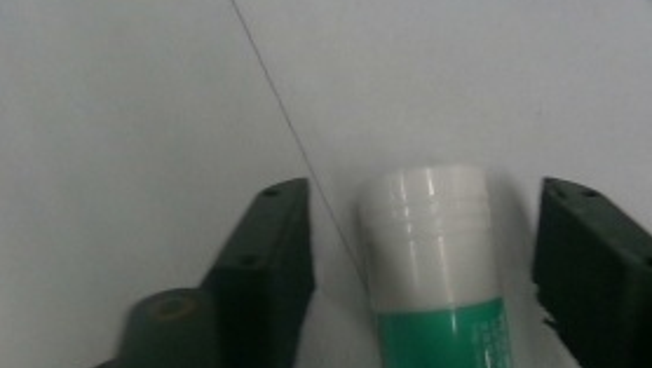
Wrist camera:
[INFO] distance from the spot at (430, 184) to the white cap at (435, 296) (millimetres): 19
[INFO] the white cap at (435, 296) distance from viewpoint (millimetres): 82
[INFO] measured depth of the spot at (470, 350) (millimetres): 80
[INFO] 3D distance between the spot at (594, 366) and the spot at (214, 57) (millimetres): 99
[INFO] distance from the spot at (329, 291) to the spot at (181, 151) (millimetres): 46
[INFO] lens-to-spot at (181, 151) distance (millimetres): 118
